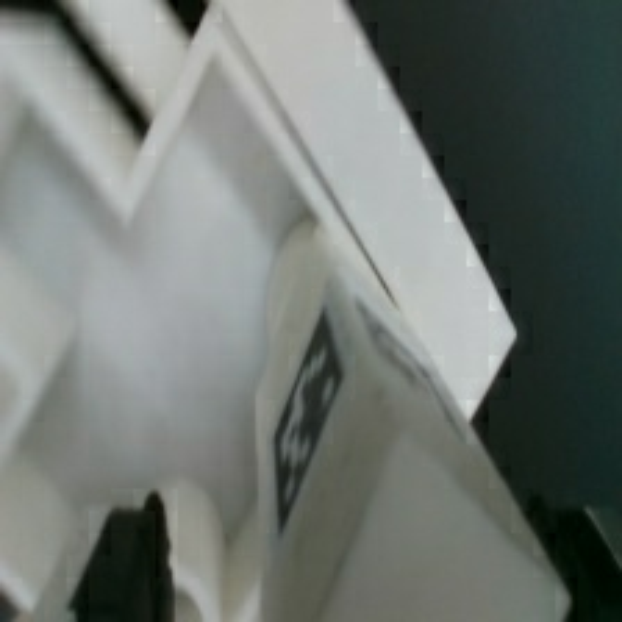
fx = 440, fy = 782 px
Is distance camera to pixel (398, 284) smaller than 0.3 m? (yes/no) Yes
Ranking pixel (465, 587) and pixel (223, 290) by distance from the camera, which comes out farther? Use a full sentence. Comparing pixel (223, 290) and pixel (465, 587), the more distant object is pixel (223, 290).
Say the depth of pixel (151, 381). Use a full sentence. Measured from the camera, pixel (151, 381) is 0.137 m away.
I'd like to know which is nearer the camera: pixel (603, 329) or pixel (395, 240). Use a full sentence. Looking at pixel (603, 329) and pixel (395, 240), what sits nearer the lens is pixel (395, 240).
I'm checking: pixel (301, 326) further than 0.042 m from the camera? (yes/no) Yes
